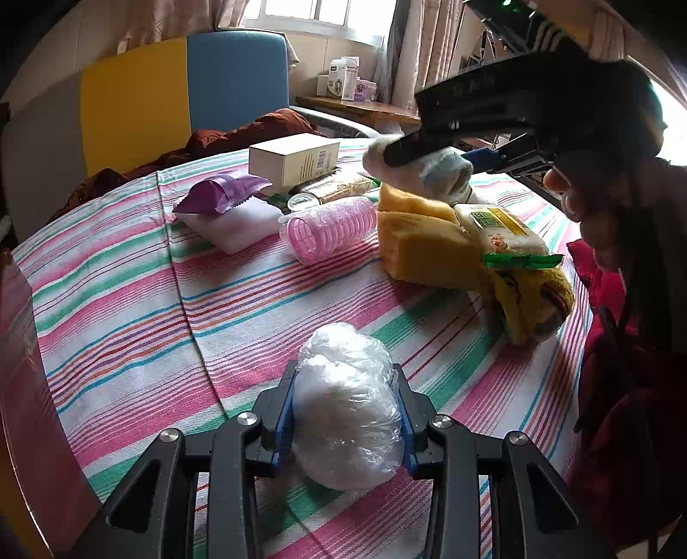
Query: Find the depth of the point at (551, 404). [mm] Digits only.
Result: 122
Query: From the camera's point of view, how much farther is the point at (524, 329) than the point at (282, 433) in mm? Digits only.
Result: 70
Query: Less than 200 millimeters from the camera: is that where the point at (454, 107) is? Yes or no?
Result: yes
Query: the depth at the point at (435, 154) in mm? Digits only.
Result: 152
